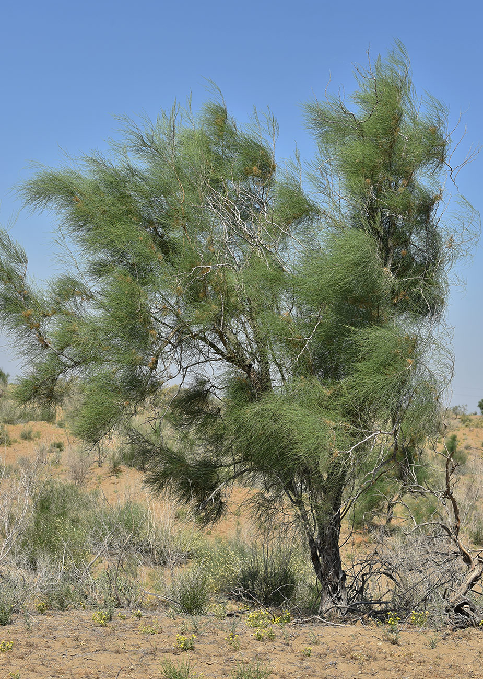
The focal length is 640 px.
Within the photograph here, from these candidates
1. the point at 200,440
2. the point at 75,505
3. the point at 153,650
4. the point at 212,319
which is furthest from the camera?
the point at 75,505

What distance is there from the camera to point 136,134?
778 centimetres

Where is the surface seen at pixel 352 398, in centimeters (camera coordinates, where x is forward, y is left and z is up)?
(631, -109, -58)

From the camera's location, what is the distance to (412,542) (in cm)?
733

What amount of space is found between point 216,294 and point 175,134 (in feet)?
7.11

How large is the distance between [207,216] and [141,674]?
4.40 meters

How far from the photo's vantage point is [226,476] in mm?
7548

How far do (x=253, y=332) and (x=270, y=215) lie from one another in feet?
4.43

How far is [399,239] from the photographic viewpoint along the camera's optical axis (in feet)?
23.5

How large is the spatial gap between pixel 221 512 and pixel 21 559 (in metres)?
3.21

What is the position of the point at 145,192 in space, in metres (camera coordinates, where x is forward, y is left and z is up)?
(7.30, 1.09, 1.67)

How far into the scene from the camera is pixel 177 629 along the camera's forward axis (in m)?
6.03

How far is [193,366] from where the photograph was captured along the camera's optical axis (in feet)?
23.5

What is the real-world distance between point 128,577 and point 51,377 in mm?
3009

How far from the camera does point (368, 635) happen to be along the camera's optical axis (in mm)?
5861

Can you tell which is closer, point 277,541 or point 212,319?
point 212,319

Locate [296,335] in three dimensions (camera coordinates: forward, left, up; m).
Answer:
(6.42, -0.55, 0.04)

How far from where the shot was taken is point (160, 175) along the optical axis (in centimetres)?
730

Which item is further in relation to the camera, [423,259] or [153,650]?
[423,259]

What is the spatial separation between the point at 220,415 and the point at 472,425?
3014 cm

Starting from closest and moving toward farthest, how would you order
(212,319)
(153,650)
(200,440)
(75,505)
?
(153,650), (212,319), (200,440), (75,505)

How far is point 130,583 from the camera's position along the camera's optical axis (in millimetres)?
7556

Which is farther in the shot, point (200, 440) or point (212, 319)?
point (200, 440)
